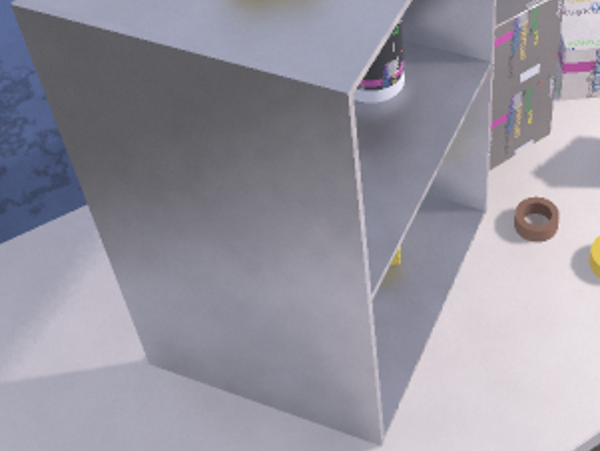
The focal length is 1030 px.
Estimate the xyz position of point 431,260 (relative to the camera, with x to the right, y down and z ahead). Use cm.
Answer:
(14.0, 3.8, 109.4)

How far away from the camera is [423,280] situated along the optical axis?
1080 mm

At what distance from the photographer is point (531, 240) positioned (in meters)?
1.101

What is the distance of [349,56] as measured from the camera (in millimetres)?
650

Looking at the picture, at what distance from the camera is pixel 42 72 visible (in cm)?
76.0

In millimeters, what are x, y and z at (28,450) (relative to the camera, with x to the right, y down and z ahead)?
(-245, 204, 1021)

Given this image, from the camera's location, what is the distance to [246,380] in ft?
3.266

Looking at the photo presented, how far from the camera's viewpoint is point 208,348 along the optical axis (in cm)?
97.9

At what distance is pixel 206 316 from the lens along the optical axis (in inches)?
36.74

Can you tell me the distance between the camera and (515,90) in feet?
3.601

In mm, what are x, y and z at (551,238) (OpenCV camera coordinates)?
(273, 16, 1102)

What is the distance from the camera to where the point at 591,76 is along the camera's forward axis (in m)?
1.202

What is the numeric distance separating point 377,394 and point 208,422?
190 mm
